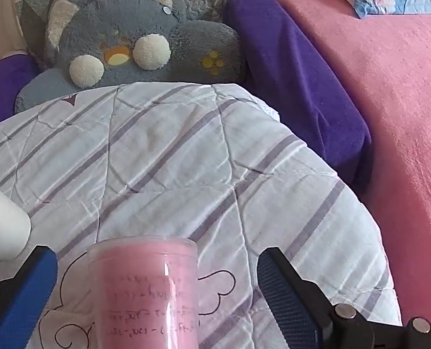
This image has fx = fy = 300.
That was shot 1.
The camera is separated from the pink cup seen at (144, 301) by 13.5 centimeters.
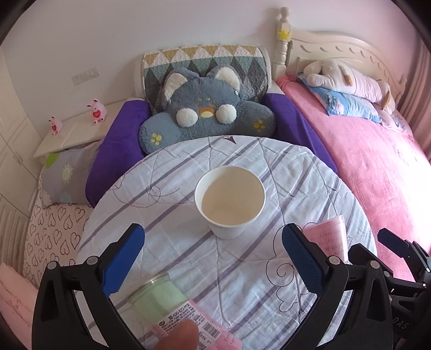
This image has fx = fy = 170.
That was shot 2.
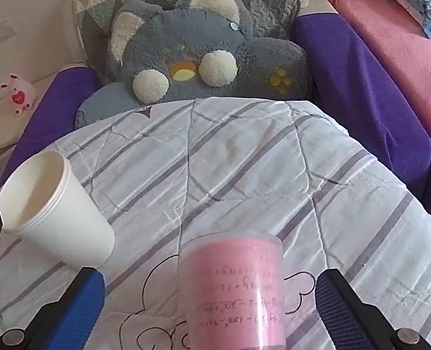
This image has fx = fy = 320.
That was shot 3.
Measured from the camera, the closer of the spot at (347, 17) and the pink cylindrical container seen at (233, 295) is the pink cylindrical container seen at (233, 295).
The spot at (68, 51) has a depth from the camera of 112.1 centimeters.
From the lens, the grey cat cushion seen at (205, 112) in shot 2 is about 71.8 centimeters away.
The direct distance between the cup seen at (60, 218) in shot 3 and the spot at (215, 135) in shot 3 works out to 17.4 centimeters.
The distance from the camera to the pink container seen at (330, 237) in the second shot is 16.9 centimeters.
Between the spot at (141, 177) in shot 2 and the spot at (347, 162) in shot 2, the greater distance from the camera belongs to the spot at (347, 162) in shot 2.
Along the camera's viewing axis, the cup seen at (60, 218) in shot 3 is 19.9 centimeters out.
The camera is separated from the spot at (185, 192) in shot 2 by 27.3 centimeters.
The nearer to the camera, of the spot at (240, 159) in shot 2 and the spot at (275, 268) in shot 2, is the spot at (275, 268) in shot 2.
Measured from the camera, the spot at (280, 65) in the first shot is 53.3 centimeters away.
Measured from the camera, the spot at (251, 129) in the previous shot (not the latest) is 73.4 centimeters away.
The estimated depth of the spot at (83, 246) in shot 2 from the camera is 20.8 centimeters.
